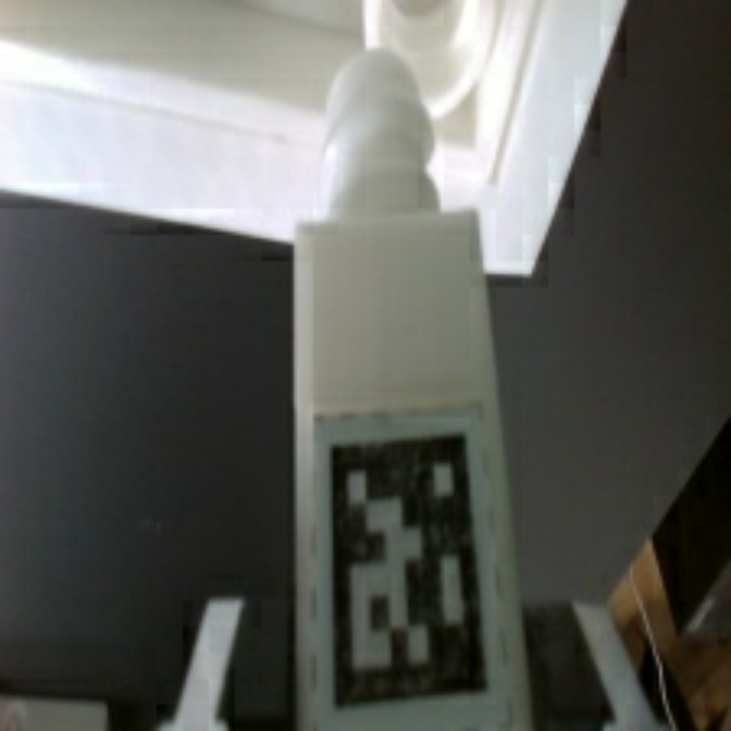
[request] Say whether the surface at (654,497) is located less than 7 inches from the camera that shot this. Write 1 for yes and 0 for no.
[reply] 0
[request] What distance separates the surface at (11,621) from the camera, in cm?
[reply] About 29.3 centimeters
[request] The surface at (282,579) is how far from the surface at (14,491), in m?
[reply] About 0.132 meters
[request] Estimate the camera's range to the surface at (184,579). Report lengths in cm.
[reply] About 28.5 centimeters
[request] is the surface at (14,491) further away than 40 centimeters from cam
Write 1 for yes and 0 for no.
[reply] 0
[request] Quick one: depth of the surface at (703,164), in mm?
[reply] About 187 millimeters
